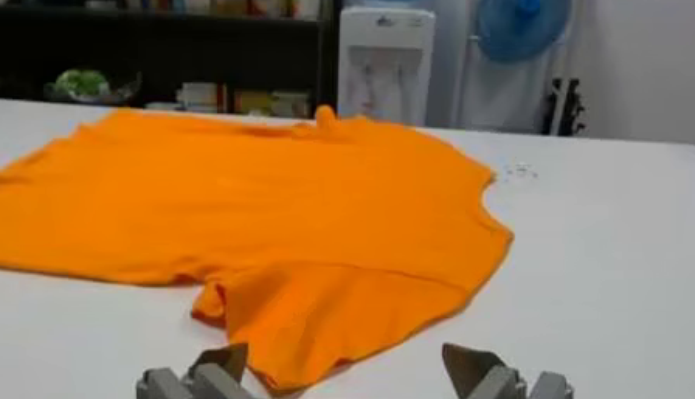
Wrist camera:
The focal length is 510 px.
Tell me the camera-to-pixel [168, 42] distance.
about 209.0 centimeters

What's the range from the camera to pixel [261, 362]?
about 29.8 centimeters

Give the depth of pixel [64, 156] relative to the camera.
about 60.5 centimeters

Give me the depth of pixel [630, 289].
about 41.1 centimeters

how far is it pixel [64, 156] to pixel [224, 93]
about 152.4 centimeters

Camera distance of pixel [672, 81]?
about 193.2 centimeters

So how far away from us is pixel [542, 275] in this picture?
about 42.4 centimeters

